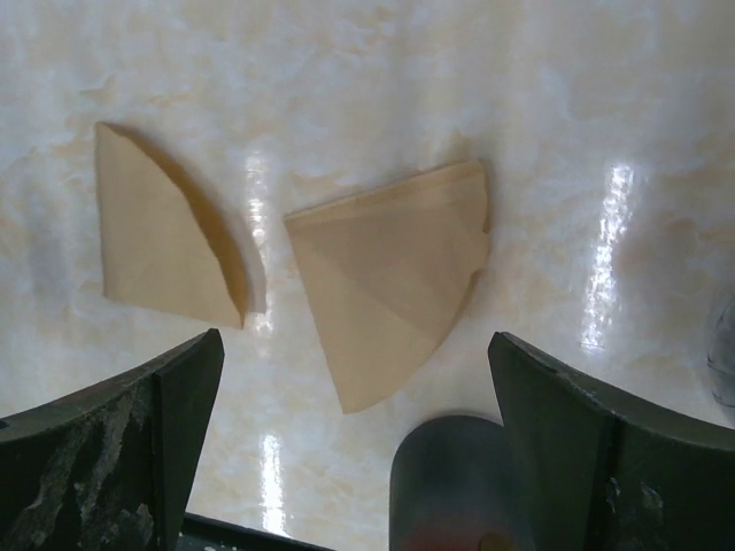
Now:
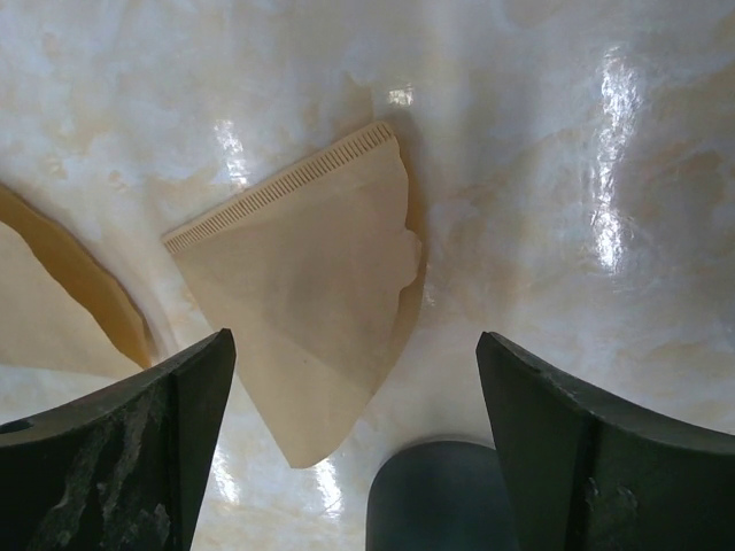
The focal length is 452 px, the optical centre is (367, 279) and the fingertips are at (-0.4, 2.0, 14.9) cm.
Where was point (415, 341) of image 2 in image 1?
[459, 328]
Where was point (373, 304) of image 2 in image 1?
[450, 281]
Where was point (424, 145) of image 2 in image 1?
[499, 183]
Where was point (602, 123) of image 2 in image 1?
[621, 189]
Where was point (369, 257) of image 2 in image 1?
[452, 248]
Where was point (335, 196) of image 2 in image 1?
[431, 206]
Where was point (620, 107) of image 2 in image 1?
[634, 181]
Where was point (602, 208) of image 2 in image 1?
[613, 247]
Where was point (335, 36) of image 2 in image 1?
[454, 101]
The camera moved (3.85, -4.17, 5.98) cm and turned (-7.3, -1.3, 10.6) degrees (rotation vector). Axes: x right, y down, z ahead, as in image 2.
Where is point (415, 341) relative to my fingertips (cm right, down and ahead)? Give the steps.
Same point in image 1: (459, 328)
Lens distortion: small
Without the rotation = (459, 328) rotated by (7.3, 1.3, -10.6) degrees = (472, 252)
Disparity in y = 252 − 341 = -89 px
Pixels from centre = 252 − 279 = -27 px
Depth = (focal length × move down − pixels from centre × move ahead) ÷ disparity = (452 × (-4.17) − (-27) × 5.98) ÷ (-89) = (-1884.84 − (-161.46)) ÷ (-89) = -1723.38 ÷ (-89) = 19.4 cm
Right of the camera = (x − centre x) × depth ÷ focal length = (415 − 367) × 19.4 ÷ 452 = 2.1 cm
Down from the camera = (y − centre y) × depth ÷ focal length = (341 − 279) × 19.4 ÷ 452 = 2.7 cm
Offset = (right, down, depth) − fingertips = (2.1, 2.7, 19.4) − (-0.4, 2.0, 14.9) = (2.5, 0.7, 4.5) cm
Would the fingertips close on that exact spot? no
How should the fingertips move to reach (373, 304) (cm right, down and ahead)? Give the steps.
Same point in image 1: (450, 281)
Lens distortion: small
Without the rotation = (450, 281) rotated by (7.3, 1.3, -10.6) degrees = (455, 207)
Disparity in y = 207 − 304 = -97 px
Pixels from centre = 207 − 279 = -72 px
Depth = (focal length × move down − pixels from centre × move ahead) ÷ disparity = (452 × (-4.17) − (-72) × 5.98) ÷ (-97) = (-1884.84 − (-430.56)) ÷ (-97) = -1454.28 ÷ (-97) = 15.0 cm
Right of the camera = (x − centre x) × depth ÷ focal length = (373 − 367) × 15.0 ÷ 452 = 0.2 cm
Down from the camera = (y − centre y) × depth ÷ focal length = (304 − 279) × 15.0 ÷ 452 = 0.8 cm
Offset = (right, down, depth) − fingertips = (0.2, 0.8, 15.0) − (-0.4, 2.0, 14.9) = (0.6, -1.2, 0.1) cm
Would the fingertips close on that exact spot? maybe
